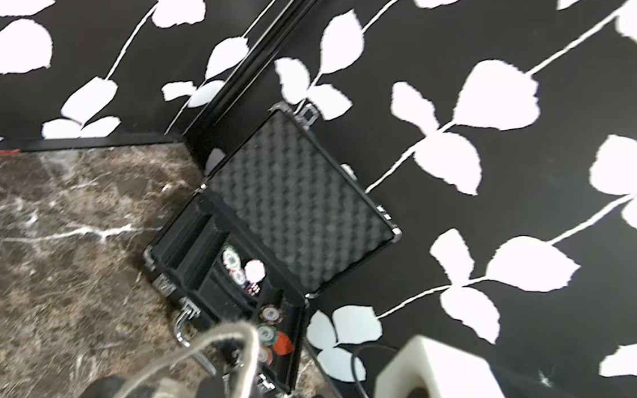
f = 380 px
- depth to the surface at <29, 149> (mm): 484
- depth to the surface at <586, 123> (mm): 611
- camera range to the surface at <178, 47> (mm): 583
